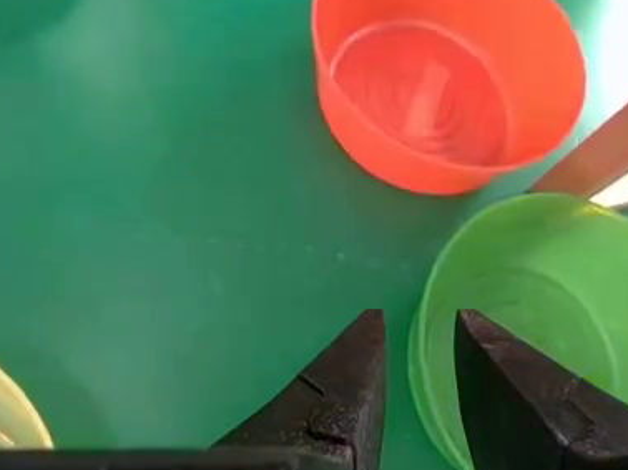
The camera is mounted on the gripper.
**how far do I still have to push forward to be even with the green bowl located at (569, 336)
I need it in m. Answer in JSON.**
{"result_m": 0.106}

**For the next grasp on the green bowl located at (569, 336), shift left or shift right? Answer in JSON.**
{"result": "right"}

